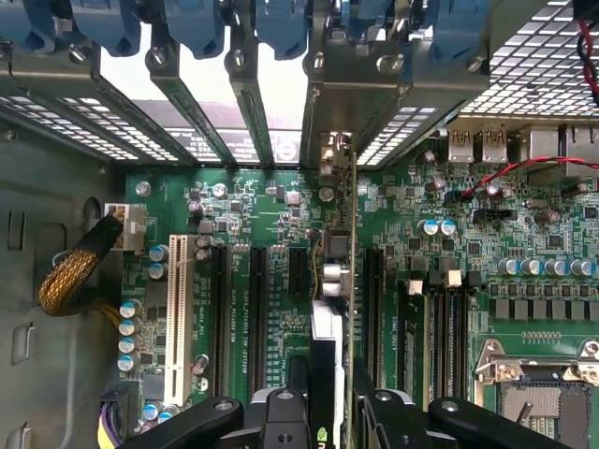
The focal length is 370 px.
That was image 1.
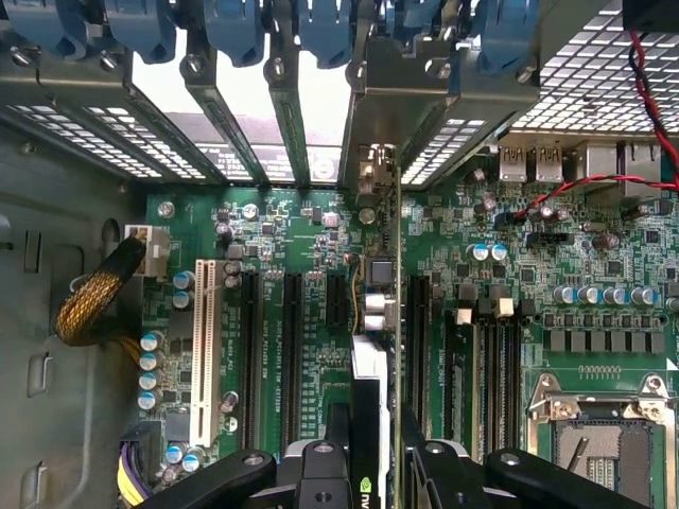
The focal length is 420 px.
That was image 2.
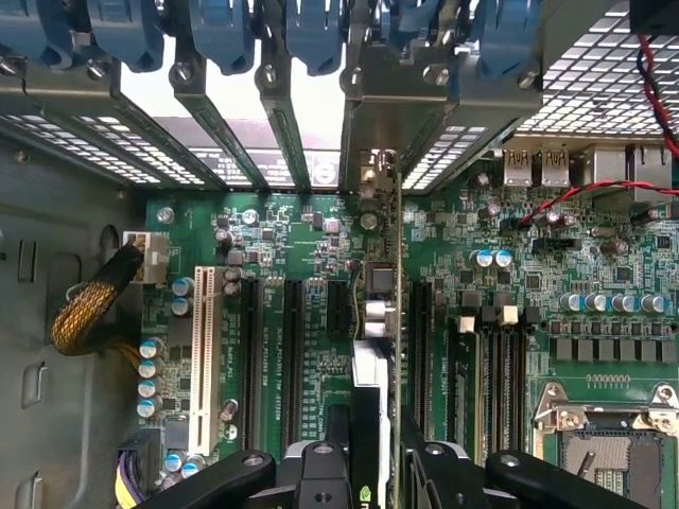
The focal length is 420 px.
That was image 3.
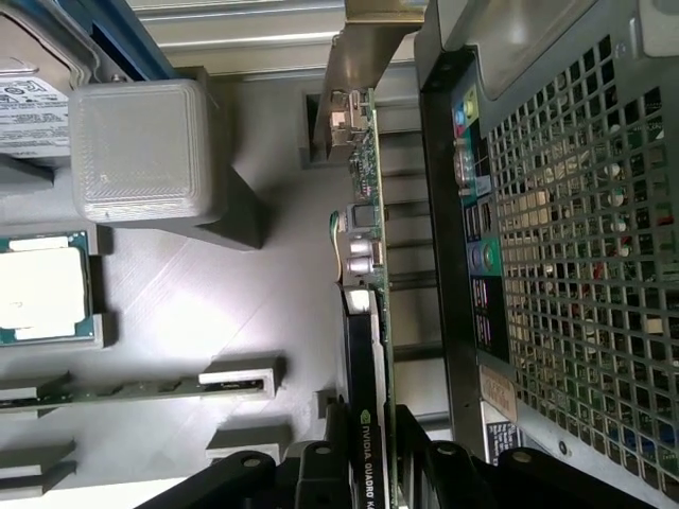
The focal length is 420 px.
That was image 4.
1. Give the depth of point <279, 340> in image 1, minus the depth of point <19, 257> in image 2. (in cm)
6.6 centimeters
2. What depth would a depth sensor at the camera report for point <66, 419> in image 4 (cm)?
about 21.5 centimeters
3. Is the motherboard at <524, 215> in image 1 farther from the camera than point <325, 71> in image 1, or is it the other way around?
the motherboard at <524, 215> in image 1
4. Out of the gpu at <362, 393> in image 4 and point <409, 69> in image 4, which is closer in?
the gpu at <362, 393> in image 4
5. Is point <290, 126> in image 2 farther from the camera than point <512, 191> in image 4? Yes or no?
no
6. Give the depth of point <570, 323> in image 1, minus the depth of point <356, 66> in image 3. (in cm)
10.5 centimeters
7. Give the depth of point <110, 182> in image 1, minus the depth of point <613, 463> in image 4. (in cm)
7.9 centimeters
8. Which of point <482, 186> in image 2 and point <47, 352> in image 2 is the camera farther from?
point <482, 186> in image 2
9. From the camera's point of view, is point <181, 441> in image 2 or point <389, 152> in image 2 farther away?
point <181, 441> in image 2
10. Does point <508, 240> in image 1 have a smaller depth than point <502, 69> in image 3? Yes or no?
no
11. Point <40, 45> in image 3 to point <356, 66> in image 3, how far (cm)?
about 6.8 centimeters
